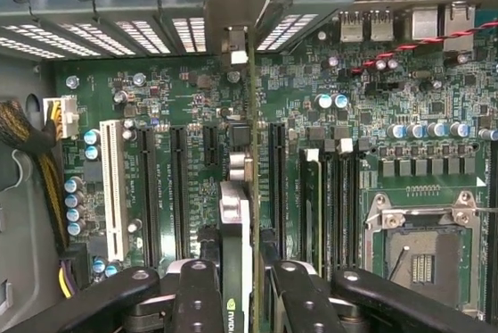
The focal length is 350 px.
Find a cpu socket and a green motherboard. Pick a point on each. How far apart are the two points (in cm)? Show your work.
Cpu socket: at (420, 258), depth ≈ 22.8 cm
Green motherboard: at (429, 93), depth ≈ 22.1 cm
Difference in the image plane ≈ 10.7 cm
Depth difference = 22.8 − 22.1 = 0.7 cm
Straight-line distance = √(difference in the image plane² + depth difference²) = √(10.7² + 0.7²) = 10.7 cm
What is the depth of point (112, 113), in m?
0.22
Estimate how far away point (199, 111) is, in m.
0.22
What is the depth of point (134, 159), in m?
0.22
